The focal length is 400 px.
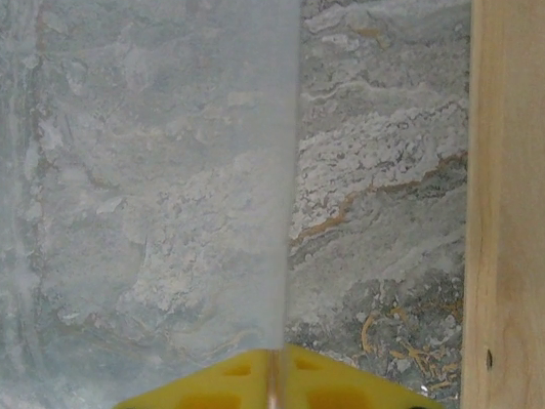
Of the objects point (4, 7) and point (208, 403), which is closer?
point (208, 403)

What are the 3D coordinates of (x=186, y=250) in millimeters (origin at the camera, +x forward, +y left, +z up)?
(153, 33, -18)

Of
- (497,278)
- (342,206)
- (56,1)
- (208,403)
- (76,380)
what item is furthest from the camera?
(76,380)

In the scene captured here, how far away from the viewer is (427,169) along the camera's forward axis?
12.0 cm

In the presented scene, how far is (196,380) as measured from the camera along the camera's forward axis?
0.07m

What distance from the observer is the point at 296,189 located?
0.443 ft

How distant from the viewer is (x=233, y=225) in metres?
0.14

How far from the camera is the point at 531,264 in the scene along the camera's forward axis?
10.1cm

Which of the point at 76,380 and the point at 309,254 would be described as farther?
the point at 76,380

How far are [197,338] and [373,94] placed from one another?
11.1cm

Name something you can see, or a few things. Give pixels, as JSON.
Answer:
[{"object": "clear pane", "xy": [145, 173]}]

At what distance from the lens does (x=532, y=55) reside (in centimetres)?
10.7

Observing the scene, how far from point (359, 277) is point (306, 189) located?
3.4 centimetres

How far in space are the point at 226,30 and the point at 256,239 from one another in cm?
7.2

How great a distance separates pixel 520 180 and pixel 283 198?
0.227ft

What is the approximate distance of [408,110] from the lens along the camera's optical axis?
0.394 ft

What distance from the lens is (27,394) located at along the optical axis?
19.6 cm

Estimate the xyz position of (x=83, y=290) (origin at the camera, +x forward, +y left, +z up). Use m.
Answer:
(0.173, 0.083, -0.038)
